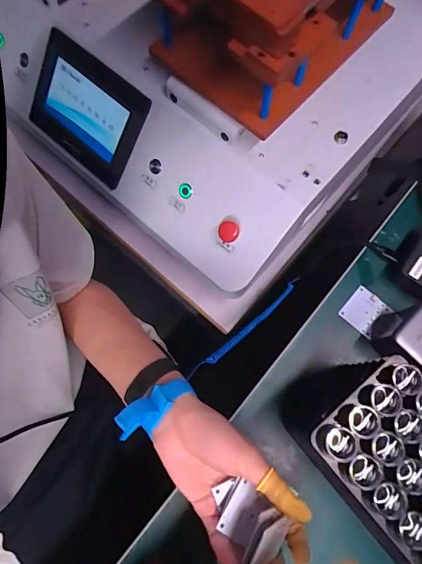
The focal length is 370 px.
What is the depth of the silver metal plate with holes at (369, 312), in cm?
42.0
